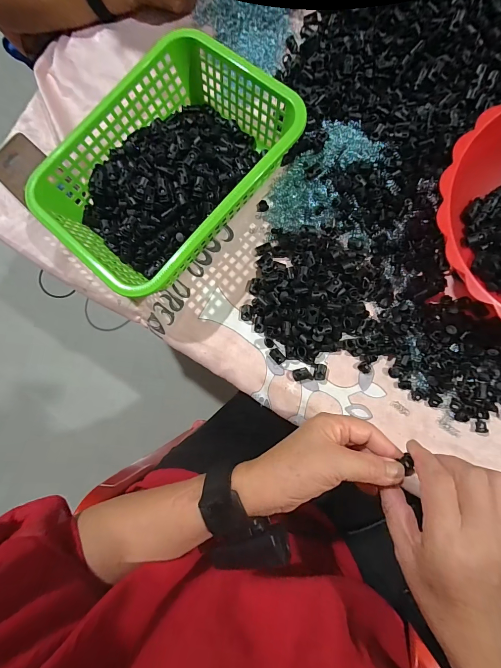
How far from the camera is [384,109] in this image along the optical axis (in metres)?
0.387

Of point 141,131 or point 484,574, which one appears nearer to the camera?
point 484,574

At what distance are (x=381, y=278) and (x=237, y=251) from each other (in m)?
0.185

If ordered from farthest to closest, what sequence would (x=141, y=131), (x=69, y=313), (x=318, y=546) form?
(x=69, y=313)
(x=141, y=131)
(x=318, y=546)

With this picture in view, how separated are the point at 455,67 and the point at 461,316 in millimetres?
305

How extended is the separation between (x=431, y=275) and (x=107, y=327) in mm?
829

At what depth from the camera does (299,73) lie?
0.420 metres

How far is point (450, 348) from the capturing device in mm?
344

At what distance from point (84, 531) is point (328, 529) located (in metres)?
0.270

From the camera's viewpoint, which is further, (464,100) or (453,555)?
(464,100)

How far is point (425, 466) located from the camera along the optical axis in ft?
0.780

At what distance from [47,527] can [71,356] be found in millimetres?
714

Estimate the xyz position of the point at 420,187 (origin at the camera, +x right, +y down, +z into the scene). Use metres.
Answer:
(0.198, -0.171, 0.359)

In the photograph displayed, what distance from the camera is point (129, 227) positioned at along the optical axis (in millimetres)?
394

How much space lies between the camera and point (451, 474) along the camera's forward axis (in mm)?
230

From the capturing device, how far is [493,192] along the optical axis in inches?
14.01

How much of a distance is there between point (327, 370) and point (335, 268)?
126 mm

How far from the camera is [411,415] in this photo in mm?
351

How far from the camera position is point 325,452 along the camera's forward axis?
0.836 feet

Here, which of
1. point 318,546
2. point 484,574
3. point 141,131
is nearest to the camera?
point 484,574

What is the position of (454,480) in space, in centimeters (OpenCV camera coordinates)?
(15.0, 10.8, 22.7)

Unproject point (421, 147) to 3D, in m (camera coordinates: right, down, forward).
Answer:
(0.202, -0.221, 0.365)

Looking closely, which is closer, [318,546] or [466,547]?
[466,547]
